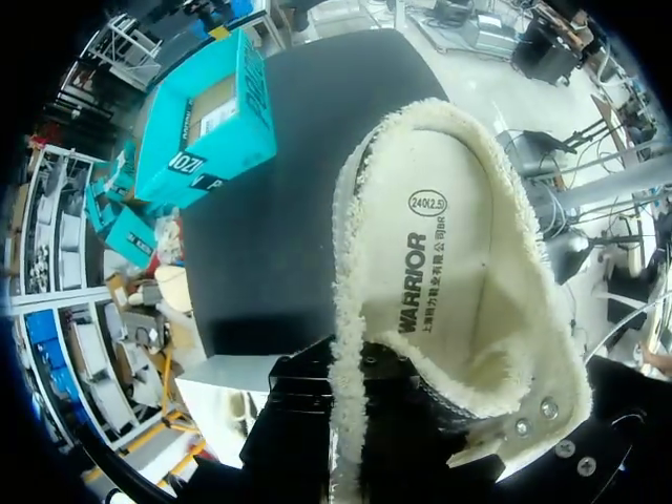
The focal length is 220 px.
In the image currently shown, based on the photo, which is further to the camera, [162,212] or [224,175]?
[162,212]

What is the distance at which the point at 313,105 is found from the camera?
1.282 feet

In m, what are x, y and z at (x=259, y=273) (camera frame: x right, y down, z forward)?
(-0.159, 0.028, 0.406)

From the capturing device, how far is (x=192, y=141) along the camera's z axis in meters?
0.44

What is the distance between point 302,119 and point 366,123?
0.14 metres

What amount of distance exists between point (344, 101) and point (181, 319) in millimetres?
1558

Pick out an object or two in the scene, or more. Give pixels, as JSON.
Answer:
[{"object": "shoe", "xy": [452, 285]}]

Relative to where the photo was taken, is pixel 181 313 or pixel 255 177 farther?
pixel 181 313

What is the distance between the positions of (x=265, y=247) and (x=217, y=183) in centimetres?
18.8

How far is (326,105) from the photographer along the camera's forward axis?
38.7 centimetres

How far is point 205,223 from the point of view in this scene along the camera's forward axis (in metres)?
0.43

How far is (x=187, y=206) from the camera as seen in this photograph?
437mm

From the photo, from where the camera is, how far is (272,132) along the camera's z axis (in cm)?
39.0

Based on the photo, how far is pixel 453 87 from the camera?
1.01 meters

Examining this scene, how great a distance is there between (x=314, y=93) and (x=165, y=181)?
36.1 cm

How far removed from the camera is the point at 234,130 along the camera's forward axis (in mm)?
276

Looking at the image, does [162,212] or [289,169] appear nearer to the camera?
[289,169]

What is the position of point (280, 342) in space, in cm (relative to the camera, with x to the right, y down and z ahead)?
(-12.0, 16.3, 40.0)
